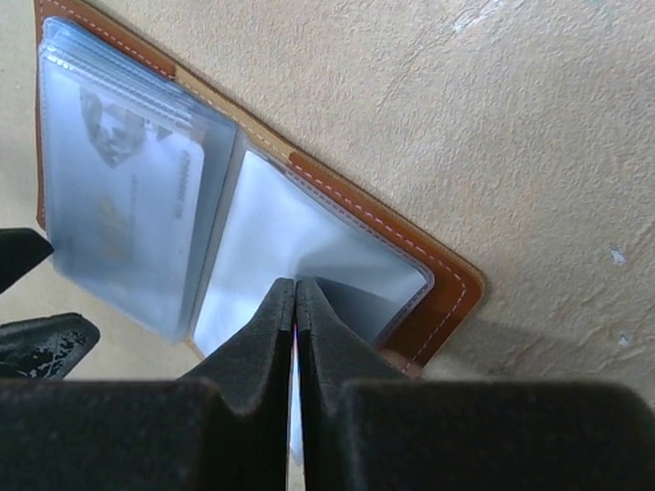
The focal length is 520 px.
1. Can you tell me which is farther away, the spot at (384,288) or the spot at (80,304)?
The spot at (80,304)
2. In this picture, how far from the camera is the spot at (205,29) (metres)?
0.14 m
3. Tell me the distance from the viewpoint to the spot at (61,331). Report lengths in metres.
0.15 m
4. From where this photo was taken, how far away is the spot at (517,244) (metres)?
0.11 m
